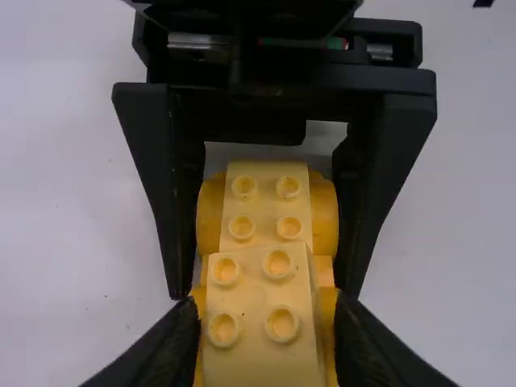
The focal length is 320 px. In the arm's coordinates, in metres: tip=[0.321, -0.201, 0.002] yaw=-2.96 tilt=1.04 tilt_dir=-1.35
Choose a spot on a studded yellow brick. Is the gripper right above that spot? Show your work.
Studded yellow brick: pixel (266, 323)
Going straight down, the gripper lands at: (266, 310)
Offset right in the image ~ 0.001 m
Offset up in the image ~ -0.006 m
Image right, in the arm's axes = (cos(yaw), sin(yaw)) = (cos(-2.96), sin(-2.96)) = (-0.984, -0.181)
Image up, in the arm's axes = (-sin(yaw), cos(yaw)) = (0.181, -0.984)
Move = offset right * image right + offset up * image up = 0.001 * (-0.984, -0.181) + (-0.006) * (0.181, -0.984) = (-0.002, 0.006) m
Goal = tip + move = (0.321, -0.201) + (-0.002, 0.006) = (0.319, -0.195) m
Distance to move = sqrt((-0.002)**2 + 0.006**2) = 0.006 m
Lined up (within 0.02 m)? 0.006 < 0.02, so yes
